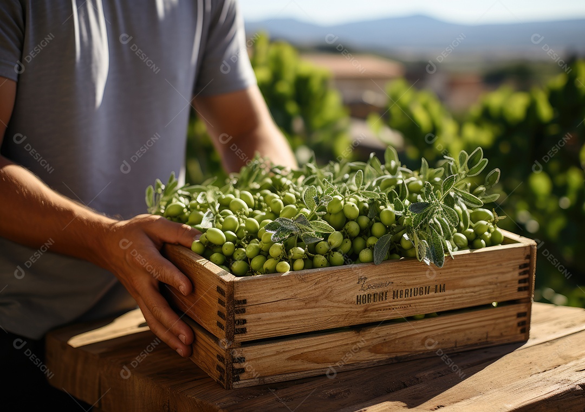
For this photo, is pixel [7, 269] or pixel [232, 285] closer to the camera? Pixel [232, 285]
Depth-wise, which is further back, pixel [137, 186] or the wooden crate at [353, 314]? Pixel [137, 186]
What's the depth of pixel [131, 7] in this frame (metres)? 1.3 metres
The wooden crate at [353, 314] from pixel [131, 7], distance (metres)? 0.6 metres
